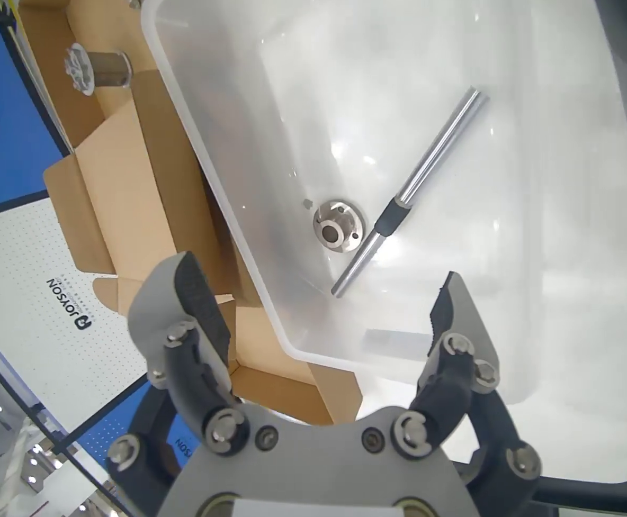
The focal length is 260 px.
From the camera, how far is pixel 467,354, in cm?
around 8.2 centimeters
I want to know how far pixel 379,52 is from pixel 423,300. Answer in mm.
around 224 millimeters
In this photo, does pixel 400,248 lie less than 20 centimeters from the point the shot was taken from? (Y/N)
N
